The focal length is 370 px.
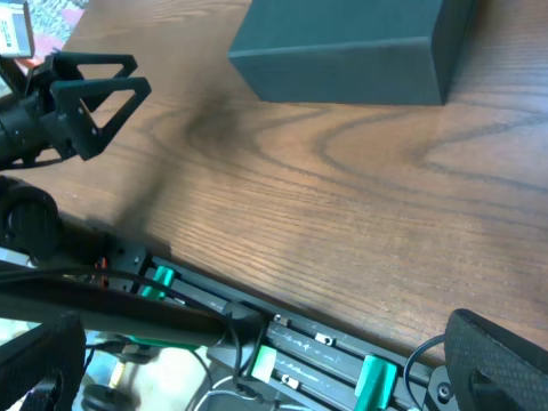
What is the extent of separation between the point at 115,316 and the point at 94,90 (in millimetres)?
192

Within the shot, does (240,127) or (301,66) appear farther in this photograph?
(240,127)

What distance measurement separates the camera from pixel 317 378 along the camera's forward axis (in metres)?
0.273

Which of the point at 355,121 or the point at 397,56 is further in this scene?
the point at 355,121

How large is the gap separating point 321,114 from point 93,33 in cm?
69.4

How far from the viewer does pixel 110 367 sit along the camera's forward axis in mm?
402

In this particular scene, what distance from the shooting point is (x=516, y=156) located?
0.289 m

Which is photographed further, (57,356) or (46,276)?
(46,276)

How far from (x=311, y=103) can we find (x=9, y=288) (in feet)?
1.082

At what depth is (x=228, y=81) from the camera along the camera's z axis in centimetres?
49.9

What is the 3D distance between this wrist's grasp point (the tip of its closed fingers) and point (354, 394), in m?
0.197

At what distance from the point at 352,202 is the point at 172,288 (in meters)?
0.202

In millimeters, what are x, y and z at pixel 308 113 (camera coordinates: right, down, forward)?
(38, -101, 407)

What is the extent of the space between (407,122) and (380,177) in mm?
58

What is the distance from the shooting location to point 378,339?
28.6 centimetres

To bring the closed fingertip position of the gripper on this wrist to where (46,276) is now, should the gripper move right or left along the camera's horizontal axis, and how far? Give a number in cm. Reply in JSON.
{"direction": "left", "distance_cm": 11.5}

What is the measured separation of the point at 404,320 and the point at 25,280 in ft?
0.820

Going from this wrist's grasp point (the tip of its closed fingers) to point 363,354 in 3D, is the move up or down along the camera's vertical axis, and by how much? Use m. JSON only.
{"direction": "down", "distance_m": 0.072}

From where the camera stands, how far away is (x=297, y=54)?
33.5 cm

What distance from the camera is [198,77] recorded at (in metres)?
0.541

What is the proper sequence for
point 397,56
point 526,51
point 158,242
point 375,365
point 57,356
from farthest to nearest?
point 158,242
point 526,51
point 397,56
point 375,365
point 57,356

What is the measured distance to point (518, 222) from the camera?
0.890 feet

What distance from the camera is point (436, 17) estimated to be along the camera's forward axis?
0.887ft

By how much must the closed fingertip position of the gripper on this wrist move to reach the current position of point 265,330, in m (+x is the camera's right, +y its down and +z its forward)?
(-0.003, 0.070, 0.214)

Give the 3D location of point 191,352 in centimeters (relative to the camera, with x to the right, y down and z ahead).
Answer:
(-8.1, 14.3, 35.7)

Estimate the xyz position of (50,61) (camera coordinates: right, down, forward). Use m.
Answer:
(-0.217, -0.141, 0.349)

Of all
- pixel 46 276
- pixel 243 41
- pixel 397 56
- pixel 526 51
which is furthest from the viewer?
pixel 243 41
